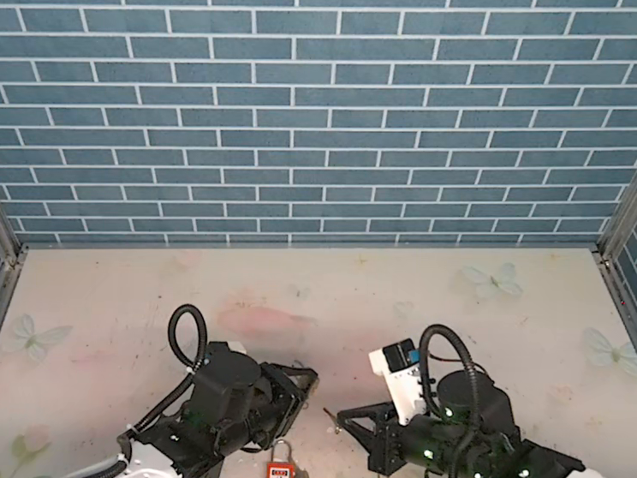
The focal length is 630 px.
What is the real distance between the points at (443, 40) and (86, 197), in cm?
68.5
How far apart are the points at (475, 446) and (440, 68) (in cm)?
62.5
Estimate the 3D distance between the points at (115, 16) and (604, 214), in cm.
95.3
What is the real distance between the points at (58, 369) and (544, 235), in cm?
96.0
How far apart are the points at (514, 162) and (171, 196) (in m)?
0.63
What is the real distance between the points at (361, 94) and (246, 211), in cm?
31.9
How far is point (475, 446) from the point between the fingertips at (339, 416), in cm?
21.1
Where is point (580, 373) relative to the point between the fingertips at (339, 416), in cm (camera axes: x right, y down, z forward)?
43.0, -2.6, 26.4
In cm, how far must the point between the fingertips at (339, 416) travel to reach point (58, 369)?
52.8
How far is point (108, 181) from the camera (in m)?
1.15
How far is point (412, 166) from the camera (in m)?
1.13
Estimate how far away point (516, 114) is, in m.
1.05
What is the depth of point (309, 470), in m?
0.94
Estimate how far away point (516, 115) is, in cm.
105.0
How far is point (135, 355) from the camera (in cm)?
107.4
